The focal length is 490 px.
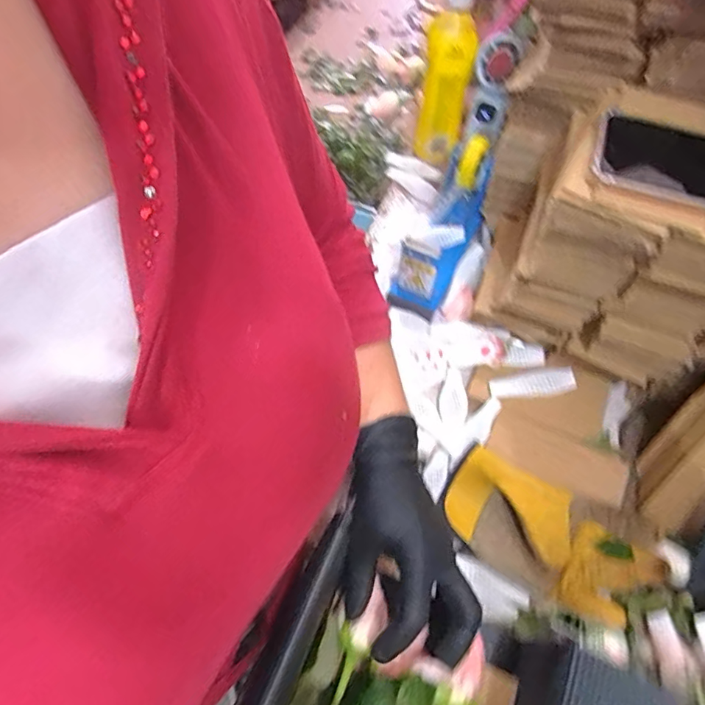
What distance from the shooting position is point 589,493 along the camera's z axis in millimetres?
486

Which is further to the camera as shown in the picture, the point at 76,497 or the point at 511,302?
the point at 511,302

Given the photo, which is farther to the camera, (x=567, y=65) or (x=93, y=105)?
(x=567, y=65)

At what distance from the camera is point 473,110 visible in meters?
0.66

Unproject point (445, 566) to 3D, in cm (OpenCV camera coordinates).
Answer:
(6.2, 14.2, 32.3)

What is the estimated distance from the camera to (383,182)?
71.8 centimetres

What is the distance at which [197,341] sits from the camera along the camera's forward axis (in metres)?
0.18

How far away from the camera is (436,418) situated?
0.52 m

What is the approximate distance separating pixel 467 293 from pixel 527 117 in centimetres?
20.3

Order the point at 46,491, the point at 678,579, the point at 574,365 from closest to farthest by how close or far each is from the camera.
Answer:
1. the point at 46,491
2. the point at 678,579
3. the point at 574,365

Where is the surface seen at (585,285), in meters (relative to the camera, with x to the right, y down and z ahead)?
(0.216, -0.062, 0.452)

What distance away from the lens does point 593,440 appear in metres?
0.51

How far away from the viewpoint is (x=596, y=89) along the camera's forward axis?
0.46 m

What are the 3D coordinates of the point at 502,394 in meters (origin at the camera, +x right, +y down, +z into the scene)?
(0.165, 0.046, 0.538)

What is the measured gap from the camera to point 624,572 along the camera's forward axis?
0.44m

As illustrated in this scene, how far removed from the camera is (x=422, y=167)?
0.73m

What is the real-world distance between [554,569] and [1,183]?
0.49 m

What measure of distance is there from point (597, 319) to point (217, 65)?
16.38 inches

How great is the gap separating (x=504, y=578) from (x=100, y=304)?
438 millimetres

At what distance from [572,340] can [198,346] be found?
44.1 centimetres

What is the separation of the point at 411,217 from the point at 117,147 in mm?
583

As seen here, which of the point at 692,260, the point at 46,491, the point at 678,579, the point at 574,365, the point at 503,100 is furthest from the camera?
the point at 503,100

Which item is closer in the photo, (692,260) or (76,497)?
(76,497)
